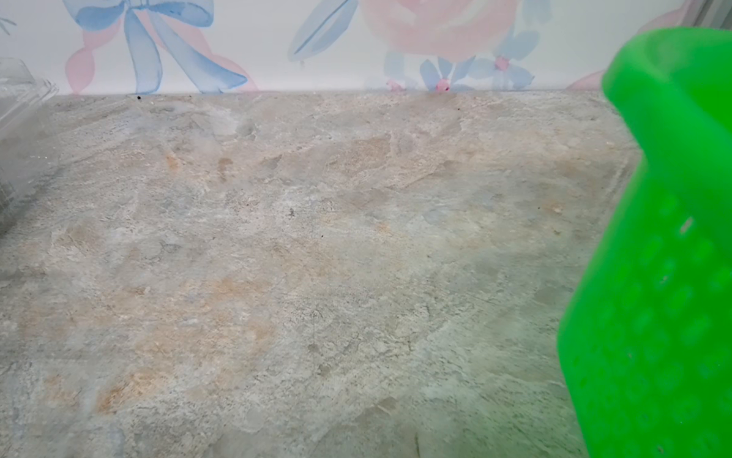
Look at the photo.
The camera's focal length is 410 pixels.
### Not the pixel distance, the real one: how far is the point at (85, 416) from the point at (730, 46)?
approximately 0.281 m

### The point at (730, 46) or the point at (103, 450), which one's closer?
the point at (730, 46)

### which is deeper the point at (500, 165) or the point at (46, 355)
the point at (500, 165)

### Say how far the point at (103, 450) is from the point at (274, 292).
approximately 0.105 m

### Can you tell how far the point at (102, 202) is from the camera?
approximately 0.286 m

